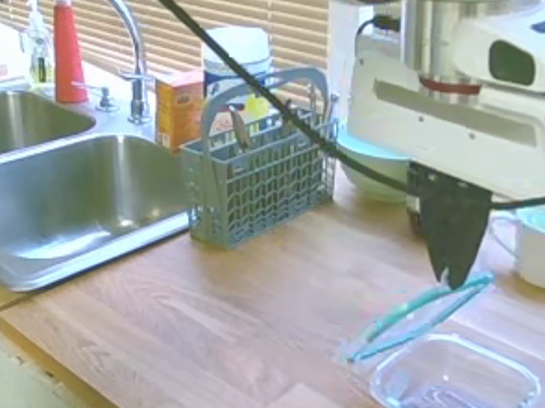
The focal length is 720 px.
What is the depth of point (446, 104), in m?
0.489
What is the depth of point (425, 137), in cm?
51.1
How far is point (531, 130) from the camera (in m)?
0.442
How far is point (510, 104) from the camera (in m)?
0.441
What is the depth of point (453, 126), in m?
0.487
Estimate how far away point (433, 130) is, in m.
0.503
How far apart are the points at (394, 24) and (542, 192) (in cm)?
16.4
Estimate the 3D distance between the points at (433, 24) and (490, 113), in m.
0.069
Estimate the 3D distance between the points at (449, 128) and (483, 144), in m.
0.029
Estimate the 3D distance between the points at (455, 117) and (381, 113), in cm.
7.1
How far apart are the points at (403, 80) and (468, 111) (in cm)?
6.0
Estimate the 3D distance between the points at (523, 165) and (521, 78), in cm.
6.1
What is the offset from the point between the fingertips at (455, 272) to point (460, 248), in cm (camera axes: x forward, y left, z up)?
-3.0, 0.3, 1.8
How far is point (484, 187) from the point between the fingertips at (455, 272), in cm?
8.8
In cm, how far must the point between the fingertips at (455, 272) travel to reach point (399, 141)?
11.4
